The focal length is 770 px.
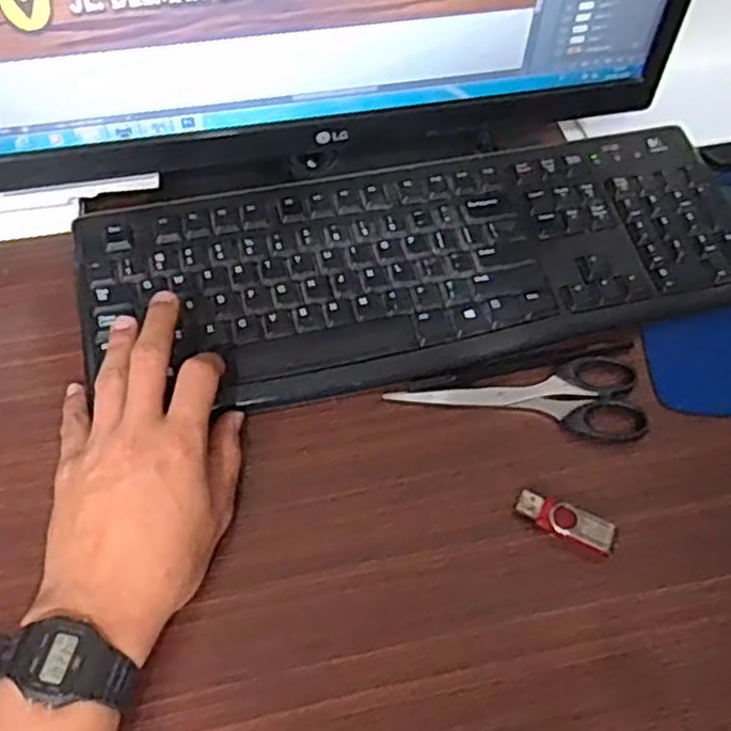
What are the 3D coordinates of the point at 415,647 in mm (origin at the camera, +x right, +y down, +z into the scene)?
(24, 138, 391)

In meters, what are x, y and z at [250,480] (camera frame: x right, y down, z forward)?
(-0.065, 0.065, 0.438)

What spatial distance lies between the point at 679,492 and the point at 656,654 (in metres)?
0.093

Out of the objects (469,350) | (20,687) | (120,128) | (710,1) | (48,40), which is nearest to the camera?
(20,687)

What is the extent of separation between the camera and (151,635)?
14.22 inches

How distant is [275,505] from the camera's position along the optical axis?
432 mm

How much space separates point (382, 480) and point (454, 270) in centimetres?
14.6

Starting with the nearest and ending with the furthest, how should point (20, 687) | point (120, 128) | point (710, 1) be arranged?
point (20, 687) → point (120, 128) → point (710, 1)

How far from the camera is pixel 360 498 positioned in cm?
43.6

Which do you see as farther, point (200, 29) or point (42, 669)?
point (200, 29)

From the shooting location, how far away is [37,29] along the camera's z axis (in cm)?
37.6

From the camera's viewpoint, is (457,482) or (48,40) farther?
(457,482)

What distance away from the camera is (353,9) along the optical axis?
1.344ft

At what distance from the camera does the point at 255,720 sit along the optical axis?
1.212ft

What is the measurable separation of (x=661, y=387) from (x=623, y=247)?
3.86 inches

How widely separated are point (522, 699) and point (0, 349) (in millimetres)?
357

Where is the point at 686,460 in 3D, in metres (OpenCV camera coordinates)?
(0.187, 0.055, 0.463)

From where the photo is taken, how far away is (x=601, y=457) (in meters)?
0.459

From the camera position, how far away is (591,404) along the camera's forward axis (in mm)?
474

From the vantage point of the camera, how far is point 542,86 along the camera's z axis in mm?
484

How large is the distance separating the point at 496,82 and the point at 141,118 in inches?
8.54

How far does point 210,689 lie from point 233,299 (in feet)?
0.717
